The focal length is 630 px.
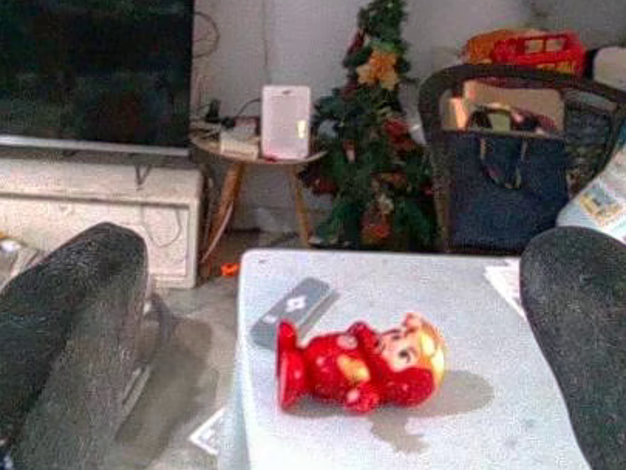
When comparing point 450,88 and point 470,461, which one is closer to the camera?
point 470,461

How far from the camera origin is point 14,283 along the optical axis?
3.00 inches

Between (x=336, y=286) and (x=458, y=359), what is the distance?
0.219m

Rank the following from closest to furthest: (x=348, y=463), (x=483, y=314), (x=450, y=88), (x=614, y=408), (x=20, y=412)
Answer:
(x=20, y=412)
(x=614, y=408)
(x=348, y=463)
(x=483, y=314)
(x=450, y=88)

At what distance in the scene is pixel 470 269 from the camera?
104.3 cm

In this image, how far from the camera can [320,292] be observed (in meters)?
0.909

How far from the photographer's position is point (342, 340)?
697mm

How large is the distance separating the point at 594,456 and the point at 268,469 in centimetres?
57.6

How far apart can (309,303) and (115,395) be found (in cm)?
79.9

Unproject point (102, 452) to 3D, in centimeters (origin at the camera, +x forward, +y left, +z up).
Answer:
(8.0, 2.7, -2.8)

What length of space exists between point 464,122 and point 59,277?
1.429 metres

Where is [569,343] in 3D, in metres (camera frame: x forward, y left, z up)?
(0.090, -0.036, -0.015)

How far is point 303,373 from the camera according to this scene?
67.2cm

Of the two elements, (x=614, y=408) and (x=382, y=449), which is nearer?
(x=614, y=408)

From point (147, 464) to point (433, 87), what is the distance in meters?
0.987

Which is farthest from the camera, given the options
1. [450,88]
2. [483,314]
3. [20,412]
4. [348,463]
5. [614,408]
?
[450,88]

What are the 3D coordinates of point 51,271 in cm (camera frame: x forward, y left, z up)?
(7.8, 3.3, -0.5)

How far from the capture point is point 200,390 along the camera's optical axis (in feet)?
4.423

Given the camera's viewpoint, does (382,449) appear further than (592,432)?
Yes

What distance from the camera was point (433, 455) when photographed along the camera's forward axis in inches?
25.84

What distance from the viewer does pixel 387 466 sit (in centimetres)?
63.7

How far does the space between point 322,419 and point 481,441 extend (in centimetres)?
17.0

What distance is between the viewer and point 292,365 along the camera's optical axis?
67.2 cm
